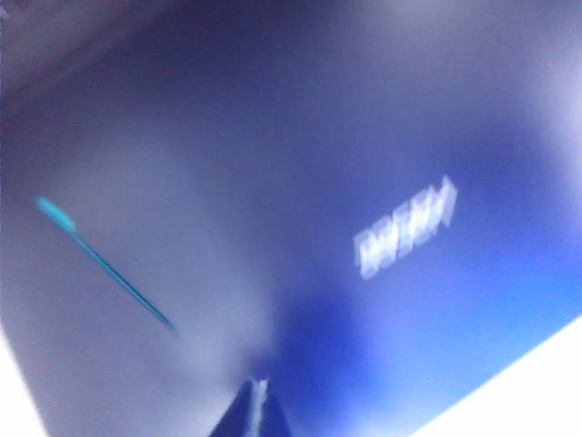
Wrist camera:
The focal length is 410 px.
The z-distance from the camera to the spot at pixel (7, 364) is 19.6 cm.
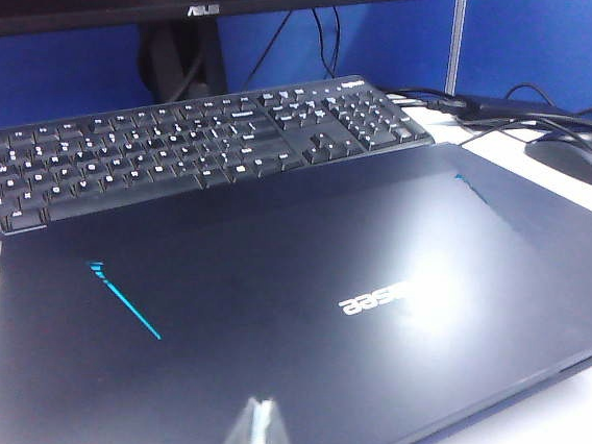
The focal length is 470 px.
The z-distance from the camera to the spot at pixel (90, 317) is 23.6 cm.
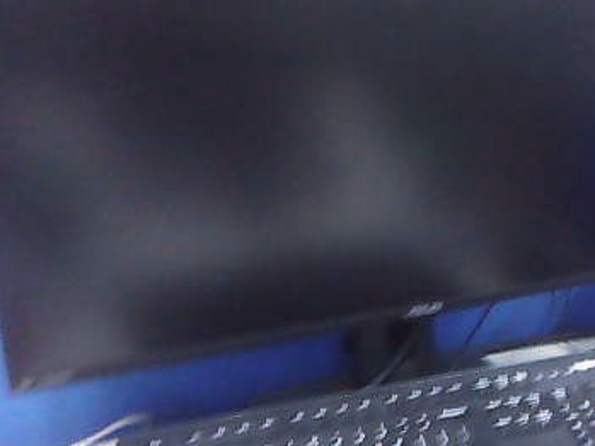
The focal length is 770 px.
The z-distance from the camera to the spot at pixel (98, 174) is 51.8 cm.
